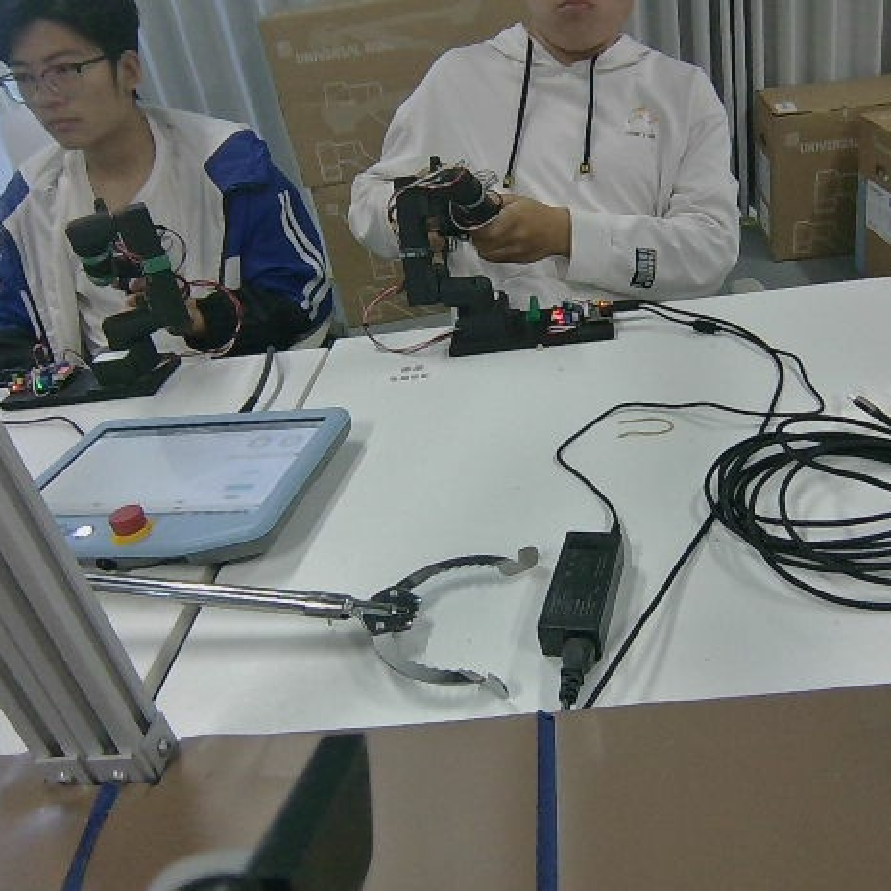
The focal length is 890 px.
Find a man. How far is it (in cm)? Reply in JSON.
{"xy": [602, 131], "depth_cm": 131.9}
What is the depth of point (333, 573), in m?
0.748
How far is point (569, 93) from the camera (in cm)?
132.0
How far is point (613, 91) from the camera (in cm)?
132.9
